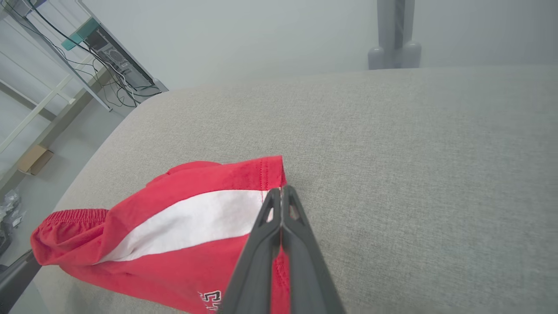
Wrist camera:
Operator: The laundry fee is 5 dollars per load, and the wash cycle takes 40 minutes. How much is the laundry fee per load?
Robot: 5 dollars
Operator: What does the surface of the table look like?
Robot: It is grey with a fine speckled texture.
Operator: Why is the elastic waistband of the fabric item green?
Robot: The gathered elastic band is actually red, not green.
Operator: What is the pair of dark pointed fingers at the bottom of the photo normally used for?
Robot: Gripping and picking things up
Operator: Depth reading at the garment at (174,226) (centimeters)?
Robot: 16.5 cm
